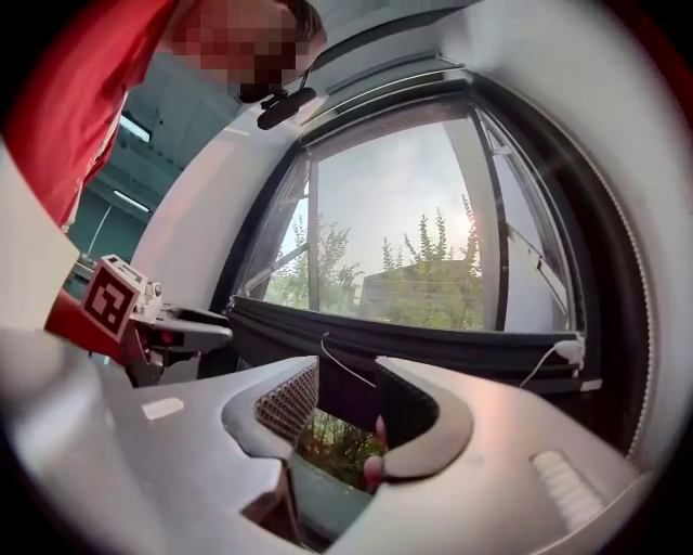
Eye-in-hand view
Input: need distance the spot at (401, 299) to the spot at (349, 154)
Measure in cm. No need to be exact.
Output: 61 centimetres
Input: need distance the spot at (238, 261) to the spot at (493, 295)
Measure in cm. No need to be exact.
Output: 72 centimetres
Input: need distance the spot at (463, 226) to the spot at (309, 299)
Measure in cm. No need to be exact.
Output: 62 centimetres
Input: Work out how far the spot at (401, 299) is from the camera's viewpoint. Measure in cm. No need to be exact.
Output: 52 centimetres
Input: Find the depth of the spot at (463, 226). Measure in cm. No need to be exact.
Output: 41 centimetres
Input: Which sits in front relative to the camera, the spot at (315, 348) or the spot at (238, 261)?
Output: the spot at (315, 348)
Input: What's the depth to the spot at (493, 295) in cm? No need to be exact.
Output: 35 centimetres
